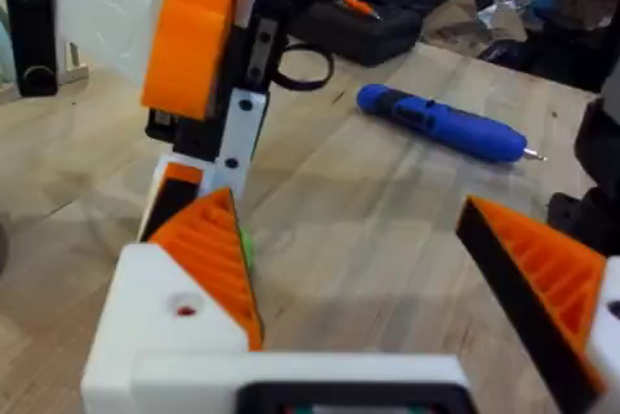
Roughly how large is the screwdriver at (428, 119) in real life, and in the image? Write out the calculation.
Physical size ≈ 24.4 cm
Edges: (357, 96), (544, 158)
Apparent size = sqrt((544 - 357)^2 + (158 - 96)^2) = 197 px
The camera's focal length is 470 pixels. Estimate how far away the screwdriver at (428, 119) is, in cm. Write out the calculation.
Depth = focal length * physical size / apparent size = 470 * 24.4 / 197 = 58.2 cm
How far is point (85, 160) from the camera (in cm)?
47.4
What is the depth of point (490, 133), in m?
0.545
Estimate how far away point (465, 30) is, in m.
1.409
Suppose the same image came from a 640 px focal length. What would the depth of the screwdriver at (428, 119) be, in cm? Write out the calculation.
Depth = focal length * physical size / apparent size = 640 * 24.4 / 197 = 79.3 cm
